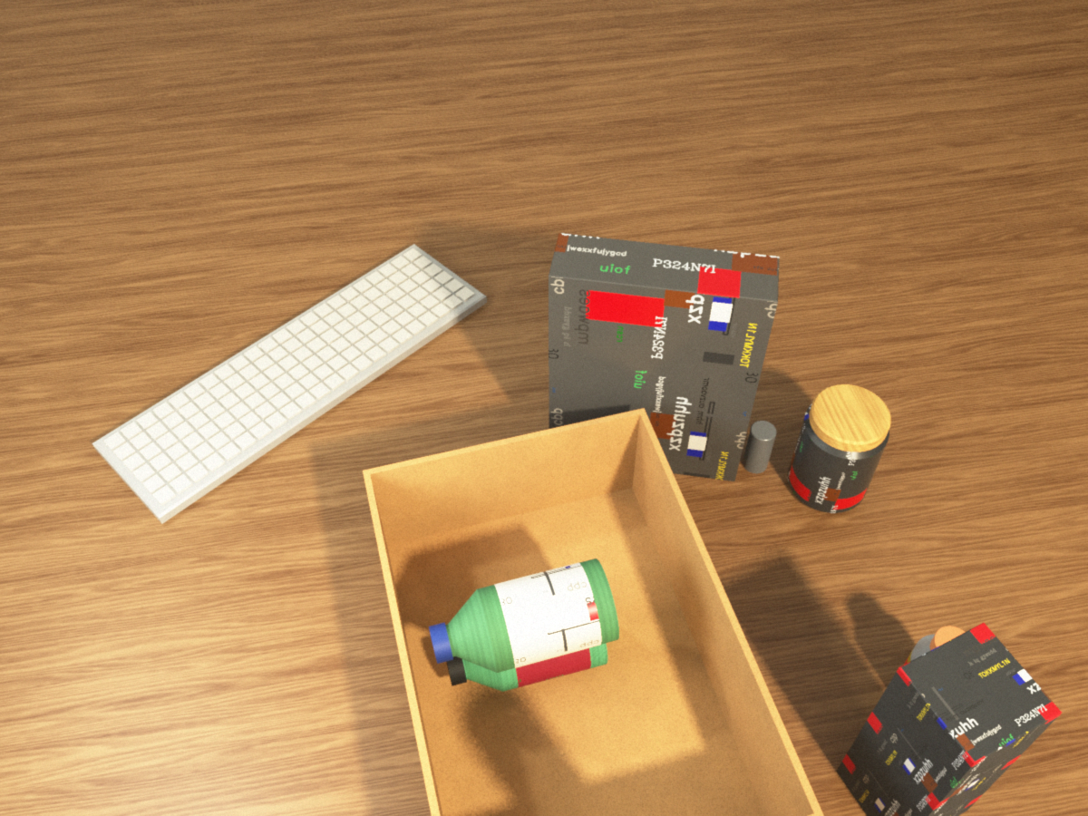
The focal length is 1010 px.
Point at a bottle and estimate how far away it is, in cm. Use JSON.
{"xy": [531, 618], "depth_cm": 78.1}
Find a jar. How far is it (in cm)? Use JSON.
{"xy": [839, 448], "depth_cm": 91.5}
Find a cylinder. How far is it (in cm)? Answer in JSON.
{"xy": [759, 446], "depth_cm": 98.9}
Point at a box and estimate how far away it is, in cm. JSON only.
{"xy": [946, 729], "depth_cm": 65.3}
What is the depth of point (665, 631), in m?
0.91
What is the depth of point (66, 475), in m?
1.03
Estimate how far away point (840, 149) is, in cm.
136.7
